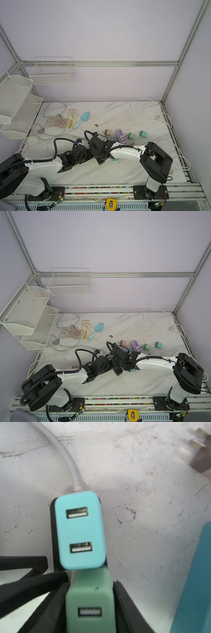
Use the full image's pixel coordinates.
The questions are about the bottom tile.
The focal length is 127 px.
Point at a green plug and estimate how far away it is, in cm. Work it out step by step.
Position in the image: (90, 595)
Edge pixels: (65, 602), (114, 599)
Size in pixels = √((114 − 65)² + (602 − 599)²) = 49 px
Physical size ≈ 2.5 cm
Distance from the camera = focal length × physical size / size in pixels = 127 × 2.5 / 49 = 6.5 cm
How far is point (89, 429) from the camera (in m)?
0.155
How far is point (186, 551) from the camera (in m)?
0.133
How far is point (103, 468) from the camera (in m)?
0.149
